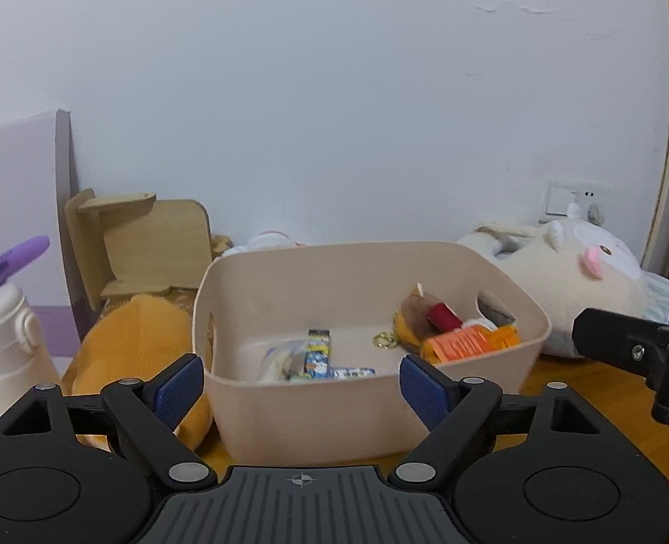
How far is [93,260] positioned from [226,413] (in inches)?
15.96

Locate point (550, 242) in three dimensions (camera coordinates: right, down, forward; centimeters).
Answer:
(27.4, -3.6, 43.4)

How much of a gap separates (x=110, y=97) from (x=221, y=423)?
1.593ft

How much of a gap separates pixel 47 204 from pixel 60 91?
0.181 m

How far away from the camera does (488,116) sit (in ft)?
1.785

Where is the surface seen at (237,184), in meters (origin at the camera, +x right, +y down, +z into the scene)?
(-0.140, -0.128, 0.540)

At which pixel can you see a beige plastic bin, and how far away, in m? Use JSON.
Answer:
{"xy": [304, 426], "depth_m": 0.263}

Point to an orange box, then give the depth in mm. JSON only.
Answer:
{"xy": [464, 344], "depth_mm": 290}

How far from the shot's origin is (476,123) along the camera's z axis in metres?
0.546

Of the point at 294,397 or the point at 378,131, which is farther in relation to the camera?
the point at 378,131

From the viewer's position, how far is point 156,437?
0.069m

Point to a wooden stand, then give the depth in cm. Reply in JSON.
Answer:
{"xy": [139, 245], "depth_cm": 52.9}

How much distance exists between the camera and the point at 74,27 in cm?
39.7

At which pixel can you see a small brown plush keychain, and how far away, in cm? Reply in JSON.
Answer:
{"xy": [418, 318], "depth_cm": 41.4}

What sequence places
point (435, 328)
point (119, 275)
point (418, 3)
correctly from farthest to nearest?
1. point (119, 275)
2. point (418, 3)
3. point (435, 328)

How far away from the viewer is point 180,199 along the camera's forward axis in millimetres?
499

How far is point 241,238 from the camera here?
0.574m

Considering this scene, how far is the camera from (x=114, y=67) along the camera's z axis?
0.442 metres

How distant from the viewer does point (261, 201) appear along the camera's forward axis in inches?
21.84

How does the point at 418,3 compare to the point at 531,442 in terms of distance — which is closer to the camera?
the point at 531,442

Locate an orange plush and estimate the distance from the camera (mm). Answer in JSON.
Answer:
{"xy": [134, 344], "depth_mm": 284}

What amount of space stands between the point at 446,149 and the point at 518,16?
0.898ft
